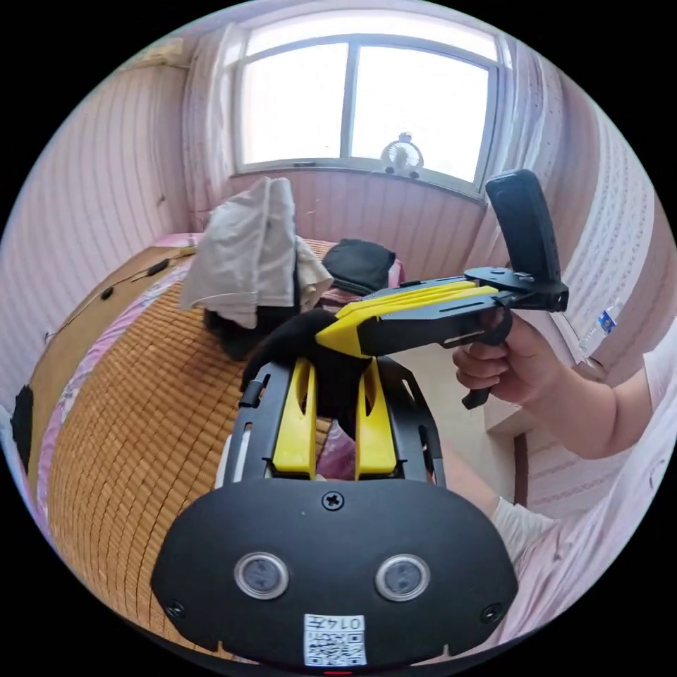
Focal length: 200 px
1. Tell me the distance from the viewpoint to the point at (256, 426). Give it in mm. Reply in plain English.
Maybe 69 mm.
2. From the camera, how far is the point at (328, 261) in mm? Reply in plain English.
It's about 725 mm away.
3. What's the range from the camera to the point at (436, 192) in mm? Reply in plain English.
Maybe 1152 mm.
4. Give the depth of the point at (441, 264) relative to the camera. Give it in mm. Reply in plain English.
It's roughly 1546 mm from the lens.
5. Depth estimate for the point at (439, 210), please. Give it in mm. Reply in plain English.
Approximately 1242 mm.
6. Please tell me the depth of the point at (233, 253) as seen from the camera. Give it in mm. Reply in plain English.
Depth: 430 mm.
